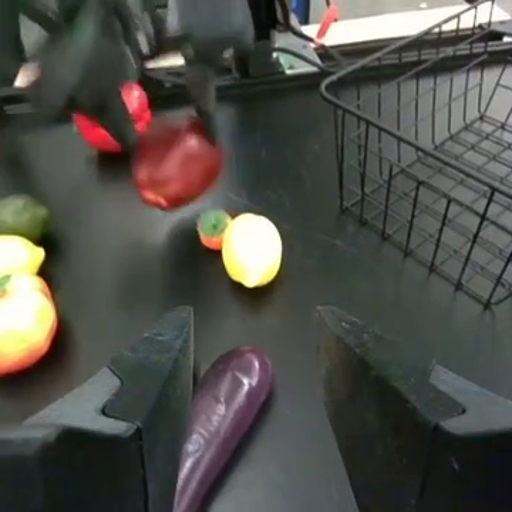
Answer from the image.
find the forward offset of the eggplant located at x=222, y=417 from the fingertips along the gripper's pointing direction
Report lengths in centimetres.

Approximately 13.7 cm

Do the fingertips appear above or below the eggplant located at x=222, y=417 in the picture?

Above

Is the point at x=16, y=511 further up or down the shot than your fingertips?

Down

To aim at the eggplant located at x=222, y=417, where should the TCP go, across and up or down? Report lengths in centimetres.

Left: 1.0 cm, down: 13.9 cm

